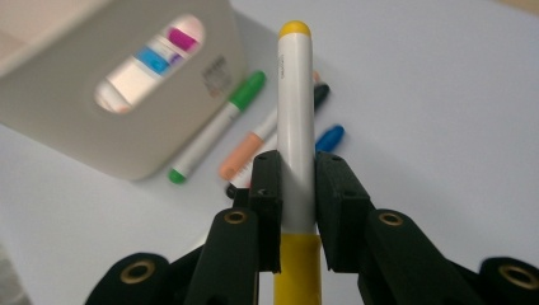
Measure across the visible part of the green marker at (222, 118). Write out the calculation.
True size ≈ 13.4 cm
Edges: (170, 181), (261, 73)
Apparent size = √((261 − 170)² + (181 − 73)²) = 141 px
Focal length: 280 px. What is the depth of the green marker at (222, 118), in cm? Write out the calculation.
Depth = focal length × true size / apparent size = 280 × 13.4 / 141 = 26.6 cm
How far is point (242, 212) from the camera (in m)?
0.072
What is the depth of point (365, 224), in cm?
7.2
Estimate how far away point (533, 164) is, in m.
0.216
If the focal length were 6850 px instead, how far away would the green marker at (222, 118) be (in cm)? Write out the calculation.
Depth = focal length × true size / apparent size = 6850 × 13.4 / 141 = 651.0 cm
